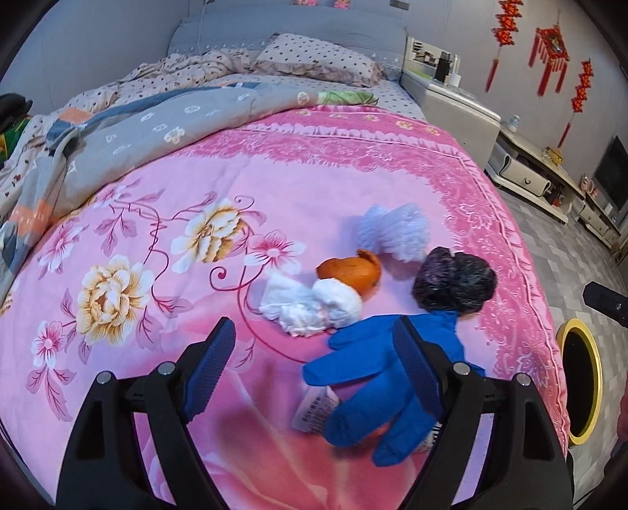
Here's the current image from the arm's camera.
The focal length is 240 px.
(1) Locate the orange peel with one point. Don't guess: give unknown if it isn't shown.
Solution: <352, 270>
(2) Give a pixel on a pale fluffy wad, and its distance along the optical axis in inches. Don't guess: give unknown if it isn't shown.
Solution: <396, 230>, 8.6 in
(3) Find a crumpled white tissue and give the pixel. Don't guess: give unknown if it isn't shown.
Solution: <314, 306>
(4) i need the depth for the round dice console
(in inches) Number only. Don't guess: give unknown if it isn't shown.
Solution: unknown
